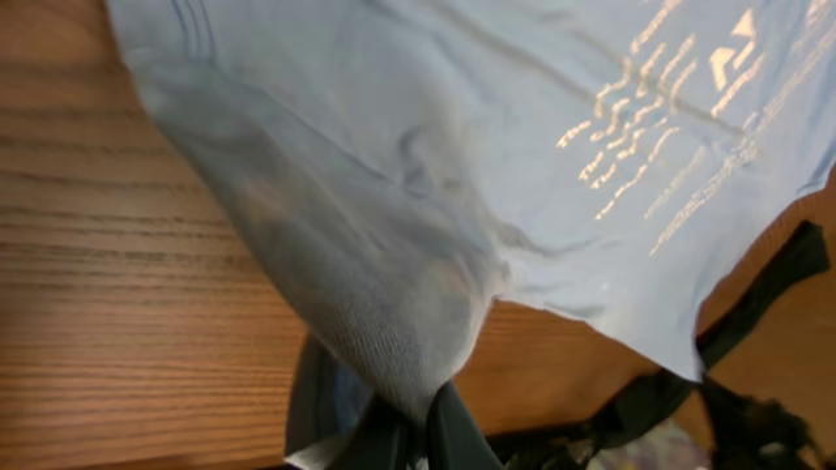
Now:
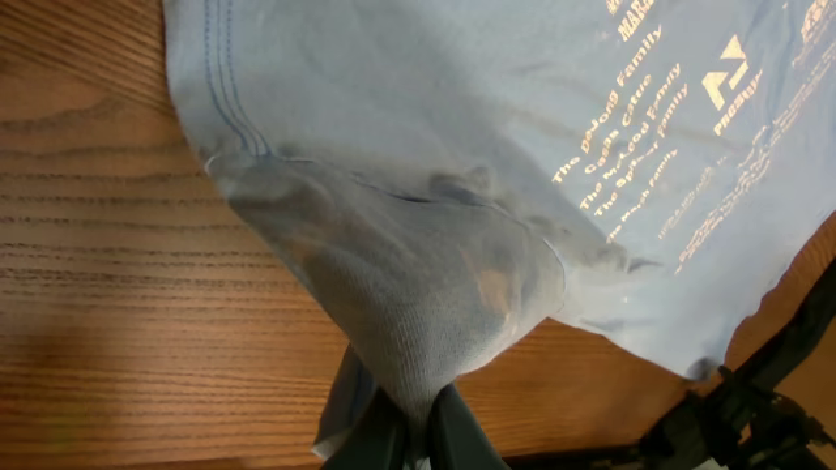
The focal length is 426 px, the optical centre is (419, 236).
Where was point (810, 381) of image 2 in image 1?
[743, 360]
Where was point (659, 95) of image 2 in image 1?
[669, 67]
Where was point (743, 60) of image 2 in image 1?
[751, 39]
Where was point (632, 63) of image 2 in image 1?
[650, 26]
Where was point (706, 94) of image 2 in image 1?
[711, 72]
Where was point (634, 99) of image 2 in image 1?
[646, 68]
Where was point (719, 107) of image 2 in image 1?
[720, 88]
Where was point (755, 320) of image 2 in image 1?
[708, 302]
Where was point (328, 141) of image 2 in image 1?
[305, 85]
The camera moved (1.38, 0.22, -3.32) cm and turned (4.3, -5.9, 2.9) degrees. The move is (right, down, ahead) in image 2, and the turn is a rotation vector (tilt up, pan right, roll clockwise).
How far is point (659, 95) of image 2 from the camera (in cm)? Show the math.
Match in image 1: (669, 67)
Lens distortion: small
Corrected for the turn = (669, 67) rotated by (-4.3, 5.9, -2.9) degrees = (715, 79)
Shift in x = 715 − 659 = 56 px
Pixels from centre = 715 − 419 = 296 px
Depth = (focal length × move right − pixels from centre × move ahead) / shift = (426 × 1.38 − 296 × (-3.32)) / 56 = (587.88 − (-982.72)) / 56 = 1570.6 / 56 = 28.0 cm
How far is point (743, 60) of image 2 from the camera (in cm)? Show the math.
Match in image 1: (751, 39)
Lens distortion: small
Corrected for the turn = (751, 39) rotated by (-4.3, 5.9, -2.9) degrees = (804, 43)
Shift in x = 804 − 743 = 61 px
Pixels from centre = 804 − 419 = 385 px
Depth = (focal length × move right − pixels from centre × move ahead) / shift = (426 × 1.38 − 385 × (-3.32)) / 61 = (587.88 − (-1278.2)) / 61 = 1866.08 / 61 = 30.6 cm
